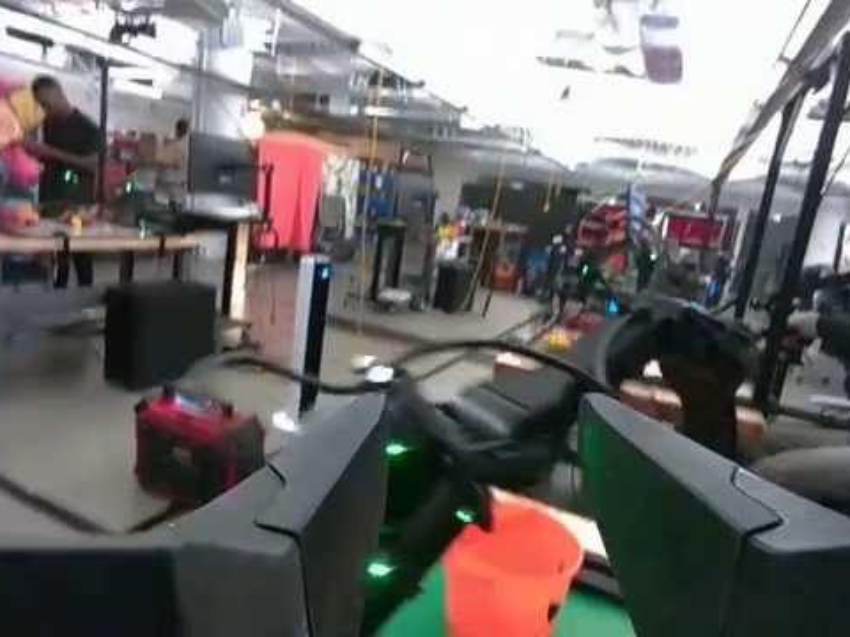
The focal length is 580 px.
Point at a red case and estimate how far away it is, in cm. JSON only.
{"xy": [200, 441], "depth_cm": 209.5}
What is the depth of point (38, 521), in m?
2.016
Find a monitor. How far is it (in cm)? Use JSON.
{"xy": [220, 156], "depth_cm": 377.4}
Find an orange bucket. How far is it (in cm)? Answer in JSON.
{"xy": [500, 584], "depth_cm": 53.8}
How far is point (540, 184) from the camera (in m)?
5.476
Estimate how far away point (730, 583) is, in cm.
6.1
